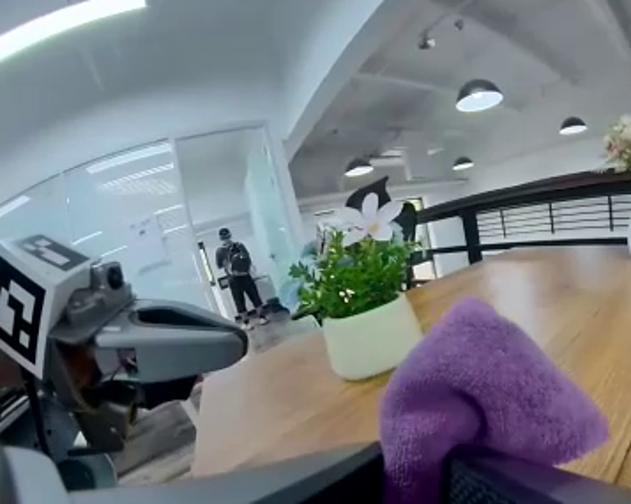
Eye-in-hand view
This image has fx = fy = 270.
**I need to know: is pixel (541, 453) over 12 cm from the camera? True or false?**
false

